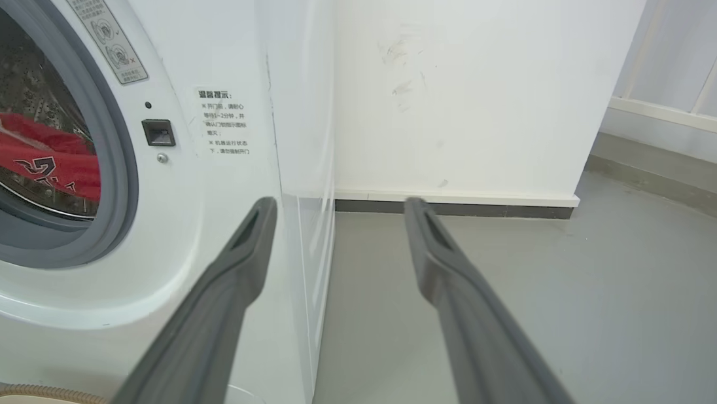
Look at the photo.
Is it the white notice seen at x=225, y=122 or the point at x=676, y=112 that's farther from the camera?
=> Seen from the camera, of the white notice seen at x=225, y=122 and the point at x=676, y=112 the further one is the point at x=676, y=112.
What is the true 3D distance from the point at x=681, y=227 to the point at x=95, y=323?
=> The distance separating the point at x=681, y=227 and the point at x=95, y=323 is roughly 135.0 cm.
How far is the point at x=681, y=227 from me, looking through this camera?
=> Measured from the camera, the point at x=681, y=227 is 92.8 cm away.
How far is the point at x=674, y=76 beyond the point at x=373, y=77 as seen from the camera?
=> Subtracting the depth of the point at x=373, y=77 from that of the point at x=674, y=76 gives 34.2 cm.
Need to know if the point at x=95, y=323 is further from the camera than the point at x=514, y=264.
=> Nope.
Could you work out the distance between the point at x=660, y=156 and the white notice seen at x=225, y=122?
=> A straight line from the point at x=660, y=156 to the white notice seen at x=225, y=122 would be 155.0 cm long.
Distance, the point at x=674, y=76 to the point at x=676, y=112?
=> A string stretched from the point at x=674, y=76 to the point at x=676, y=112 would measure 13.3 cm.
I'm wondering how far the point at x=373, y=77 is from the point at x=514, y=264.
=> The distance from the point at x=514, y=264 to the point at x=373, y=77 is 57.3 cm.
